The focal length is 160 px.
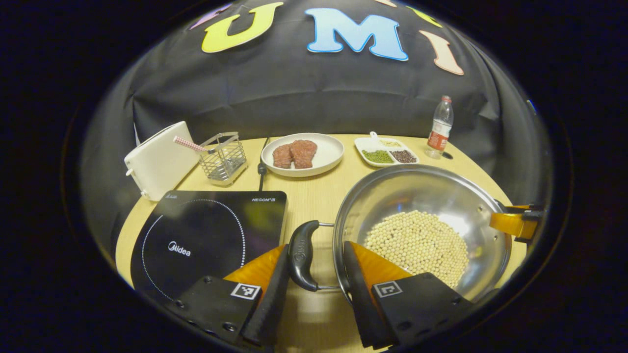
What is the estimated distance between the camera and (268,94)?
0.436 meters

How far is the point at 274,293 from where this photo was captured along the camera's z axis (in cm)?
6.8

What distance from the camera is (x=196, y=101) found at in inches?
15.85

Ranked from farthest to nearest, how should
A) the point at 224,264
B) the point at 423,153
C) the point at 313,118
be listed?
the point at 313,118, the point at 423,153, the point at 224,264

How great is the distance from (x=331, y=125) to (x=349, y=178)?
0.940 feet

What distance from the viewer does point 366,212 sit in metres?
0.203

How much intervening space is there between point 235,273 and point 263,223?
98 millimetres

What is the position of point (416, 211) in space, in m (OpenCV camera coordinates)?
(0.176, 0.062, 0.223)

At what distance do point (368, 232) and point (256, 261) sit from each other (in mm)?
155

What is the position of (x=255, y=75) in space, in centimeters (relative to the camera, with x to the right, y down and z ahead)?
(-19.1, -38.6, 38.2)

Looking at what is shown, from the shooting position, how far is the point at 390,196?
0.221 m

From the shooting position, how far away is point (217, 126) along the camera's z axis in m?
0.498

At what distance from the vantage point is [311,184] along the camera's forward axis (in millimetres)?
324

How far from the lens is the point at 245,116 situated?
19.18 inches

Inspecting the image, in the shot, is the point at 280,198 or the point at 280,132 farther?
the point at 280,132

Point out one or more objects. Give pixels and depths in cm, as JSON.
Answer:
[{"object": "soybeans", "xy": [416, 245], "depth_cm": 17.4}, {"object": "desk", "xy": [314, 196], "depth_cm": 29.6}, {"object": "induction cooktop", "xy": [206, 235], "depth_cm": 16.1}]

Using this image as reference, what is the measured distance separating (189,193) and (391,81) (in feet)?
2.159

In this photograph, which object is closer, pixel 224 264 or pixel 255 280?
pixel 255 280
